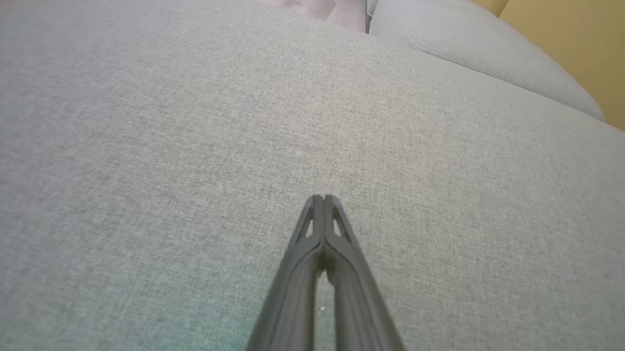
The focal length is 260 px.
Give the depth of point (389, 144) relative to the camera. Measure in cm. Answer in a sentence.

From where the picture was taken, point (389, 144) is about 18.1 cm away.

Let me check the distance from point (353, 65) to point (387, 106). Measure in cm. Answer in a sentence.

The actual distance between point (353, 65) and point (387, 106) is close to 6.7 cm.

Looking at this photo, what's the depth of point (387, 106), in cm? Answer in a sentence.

Along the camera's viewing axis, point (387, 106) is 21.2 cm out.

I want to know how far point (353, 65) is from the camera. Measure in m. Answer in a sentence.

The distance between the lens and point (353, 65) is 0.252 m.

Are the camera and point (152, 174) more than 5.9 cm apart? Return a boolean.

True

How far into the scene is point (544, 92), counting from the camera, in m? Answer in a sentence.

Looking through the camera, point (544, 92) is about 0.556 m away.

